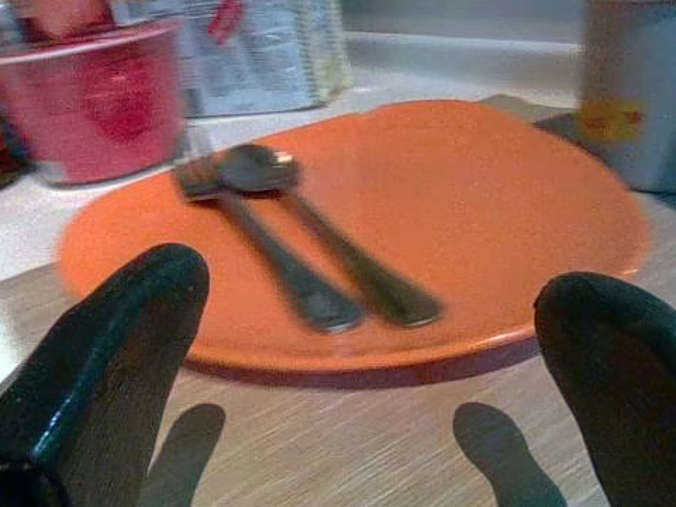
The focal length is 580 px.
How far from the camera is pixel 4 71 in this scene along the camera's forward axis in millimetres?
307

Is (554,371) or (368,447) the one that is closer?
(554,371)

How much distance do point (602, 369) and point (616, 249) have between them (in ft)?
0.352

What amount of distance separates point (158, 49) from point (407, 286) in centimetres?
23.9

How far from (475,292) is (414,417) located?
0.049 metres

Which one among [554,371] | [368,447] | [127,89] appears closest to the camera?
[554,371]

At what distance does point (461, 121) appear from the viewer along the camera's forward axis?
0.994ft

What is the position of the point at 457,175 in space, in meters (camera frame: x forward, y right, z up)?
(0.261, 0.054, 0.036)

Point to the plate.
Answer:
(475, 211)

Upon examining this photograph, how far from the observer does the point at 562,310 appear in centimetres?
9.5

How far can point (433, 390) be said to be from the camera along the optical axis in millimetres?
151

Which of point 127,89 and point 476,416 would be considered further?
point 127,89

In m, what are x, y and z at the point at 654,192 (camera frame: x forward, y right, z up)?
(0.235, 0.129, 0.025)

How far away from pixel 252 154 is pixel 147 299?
22.8cm

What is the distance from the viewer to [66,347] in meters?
0.068

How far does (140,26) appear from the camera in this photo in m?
0.329

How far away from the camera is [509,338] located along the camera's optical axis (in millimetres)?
147

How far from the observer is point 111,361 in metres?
0.069

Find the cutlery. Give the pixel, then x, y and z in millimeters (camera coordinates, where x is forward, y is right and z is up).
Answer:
[378, 280], at (188, 13, -9)
